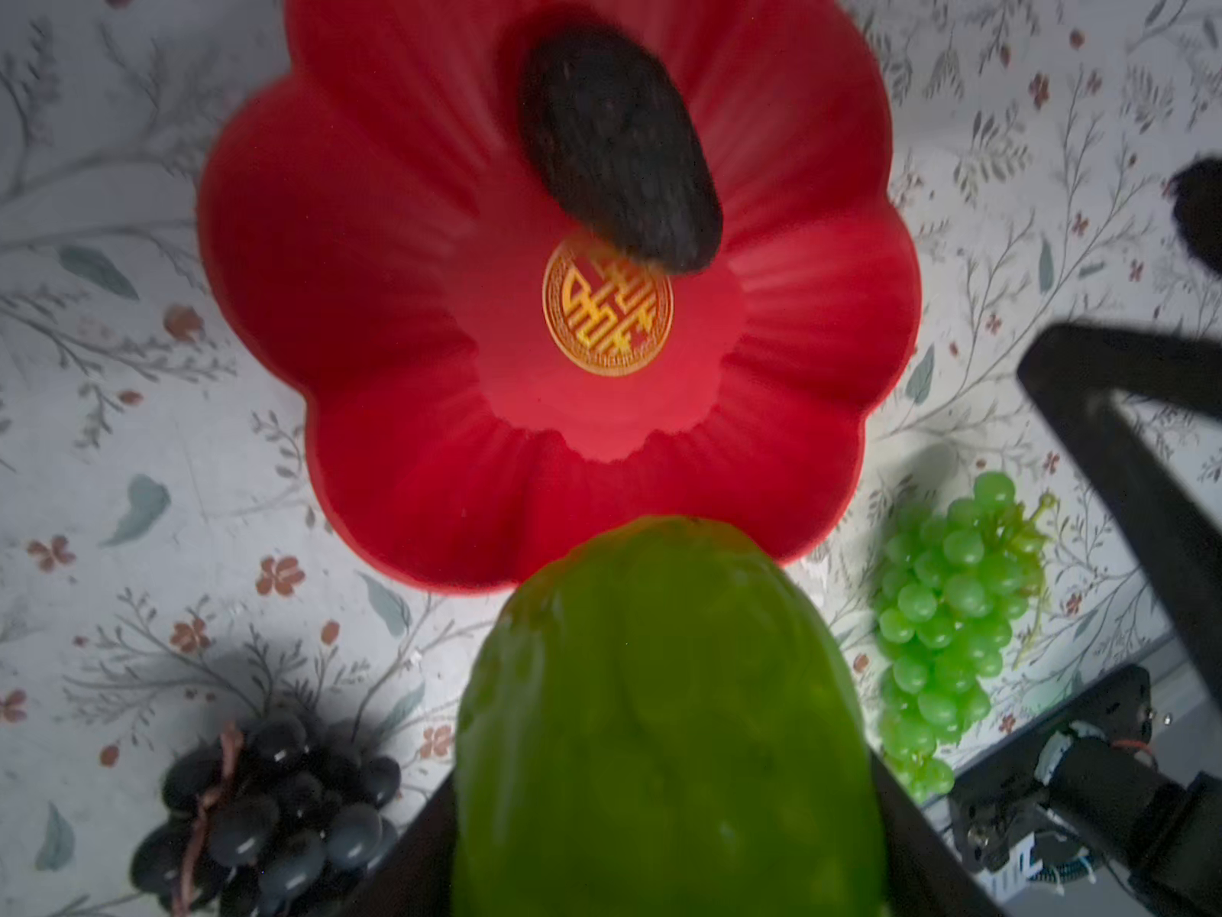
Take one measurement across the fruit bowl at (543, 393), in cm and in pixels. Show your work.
True size ~ 25.3 cm
Edge pixels: (214, 295), (920, 295)
Size in pixels = 920 - 214 = 706 px
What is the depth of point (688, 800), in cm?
5.7
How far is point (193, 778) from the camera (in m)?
0.168
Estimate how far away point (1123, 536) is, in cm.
10.1
